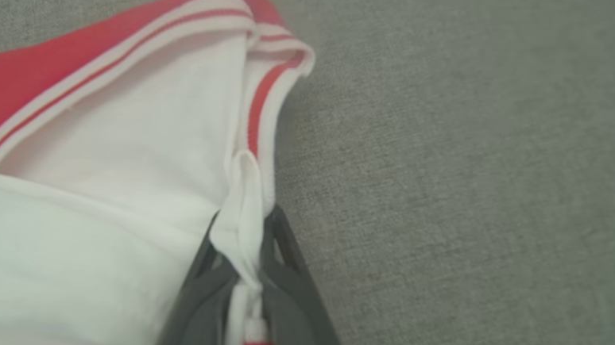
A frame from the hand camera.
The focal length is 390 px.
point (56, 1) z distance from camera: 14 centimeters
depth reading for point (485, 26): 14 centimeters
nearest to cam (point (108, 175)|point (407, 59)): point (108, 175)
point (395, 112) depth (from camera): 13 centimeters
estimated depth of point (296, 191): 12 centimeters
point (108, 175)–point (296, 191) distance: 6 centimeters
